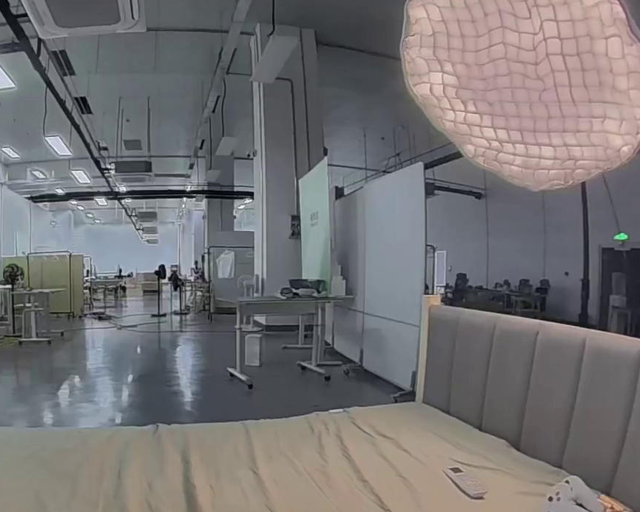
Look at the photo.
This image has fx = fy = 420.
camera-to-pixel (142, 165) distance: 24.8 ft
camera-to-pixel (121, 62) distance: 21.9 ft
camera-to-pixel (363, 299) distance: 13.5 ft
